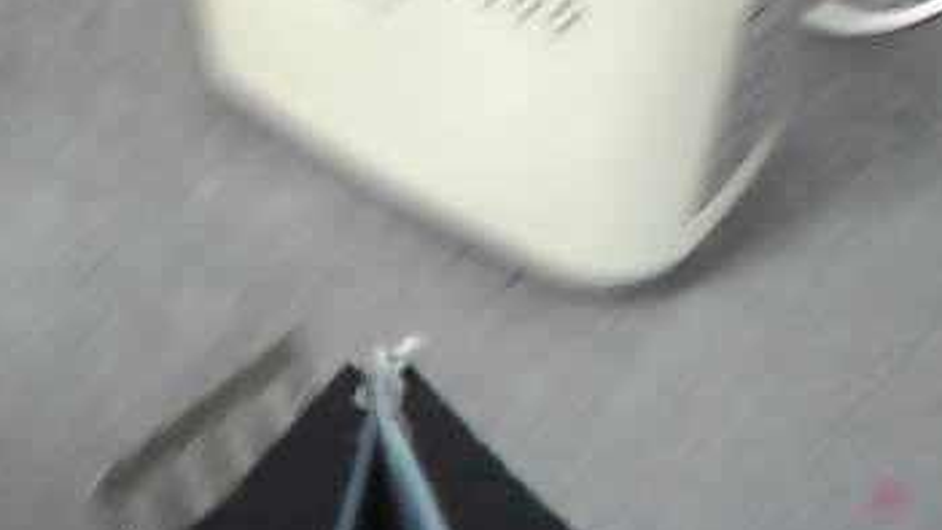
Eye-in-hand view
How far forward, along the gripper's axis, is the toaster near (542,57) from the tips of the jaws?
1) 0.444 m
2) 0.271 m
2
Relative to my gripper, is the toaster on the left or the right?
1) right
2) left
1
